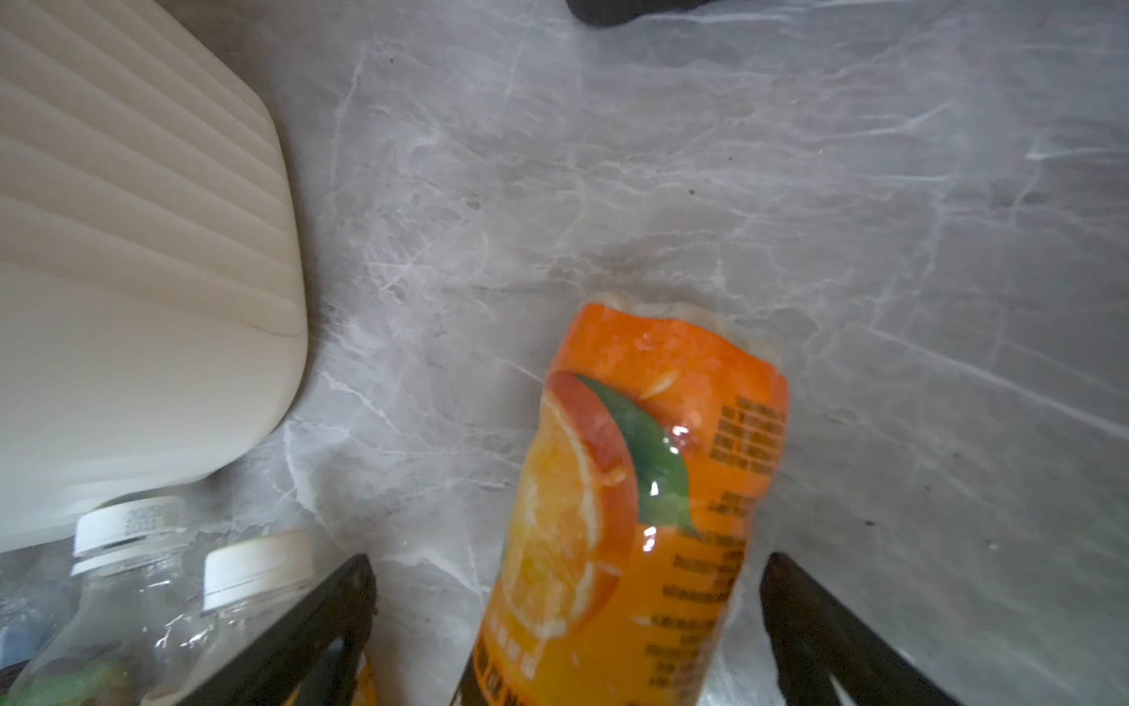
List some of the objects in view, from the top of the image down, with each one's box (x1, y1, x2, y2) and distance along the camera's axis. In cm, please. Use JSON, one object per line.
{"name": "orange juice bottle", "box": [452, 295, 788, 706], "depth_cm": 8.1}
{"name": "clear plastic bottle", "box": [142, 530, 314, 706], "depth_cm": 13.0}

